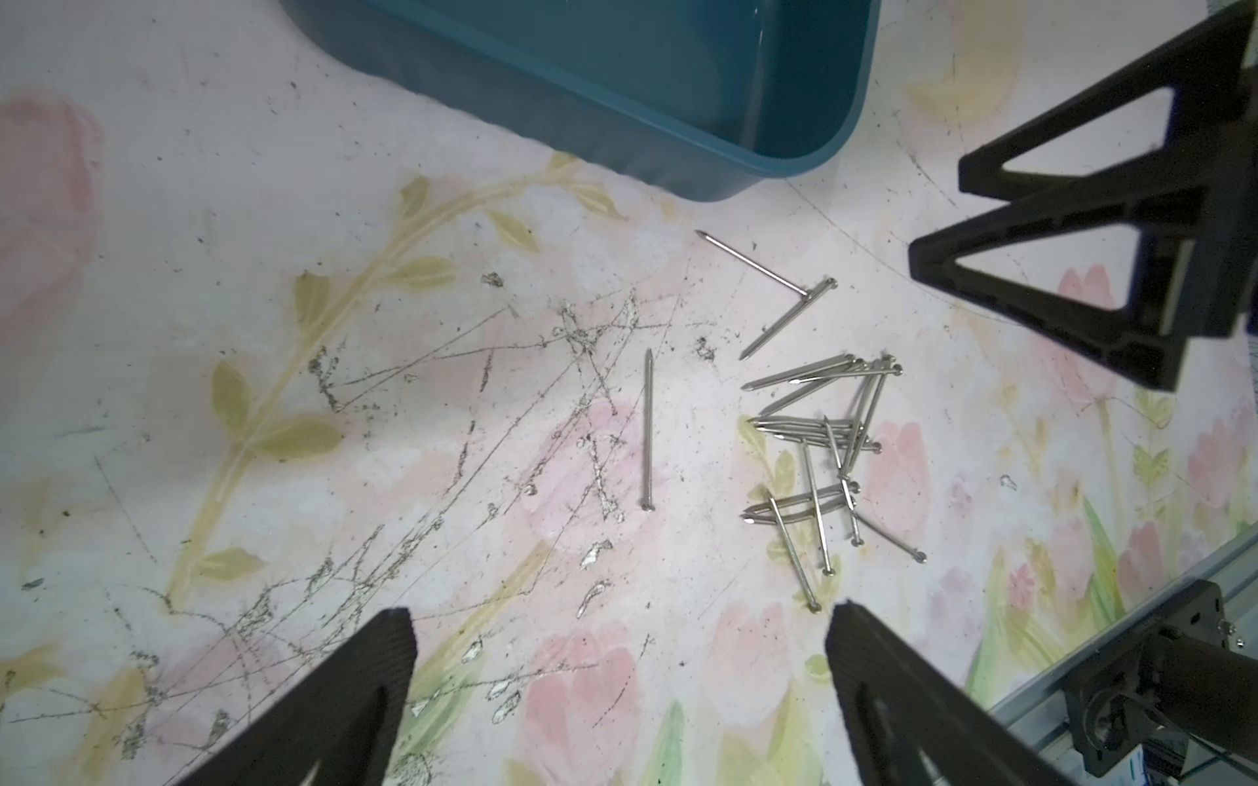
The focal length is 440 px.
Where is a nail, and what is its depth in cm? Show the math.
Location: (814, 607)
Opposite edges: (768, 498), (816, 612)
Span in pixels = sqrt((816 - 768)^2 + (612 - 498)^2) = 124 px
Physical span ≈ 7.0 cm
Distance from the camera = focal length * physical span / span in pixels = 440 * 7.0 / 124 = 24.8 cm
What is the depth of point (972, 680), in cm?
29.4
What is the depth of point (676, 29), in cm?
22.5
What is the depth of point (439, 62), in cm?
15.1
